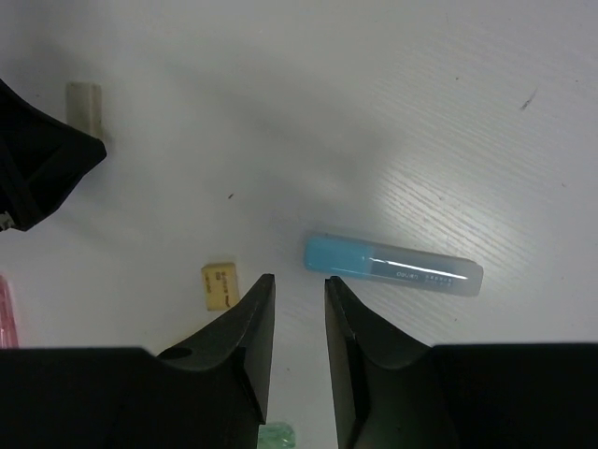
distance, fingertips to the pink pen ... 12 in.
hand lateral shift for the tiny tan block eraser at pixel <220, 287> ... Left by 2 in.
